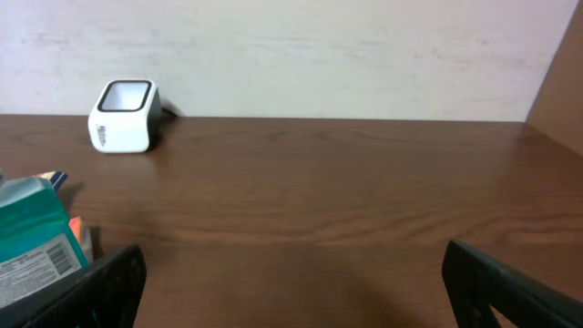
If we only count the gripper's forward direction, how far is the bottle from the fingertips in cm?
Moving straight along its axis, the tool tip reaches the level of the bottle after 7.9 centimetres.

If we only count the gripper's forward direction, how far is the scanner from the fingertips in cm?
Moving straight along its axis, the tool tip reaches the level of the scanner after 34.8 centimetres.

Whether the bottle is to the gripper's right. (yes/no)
No

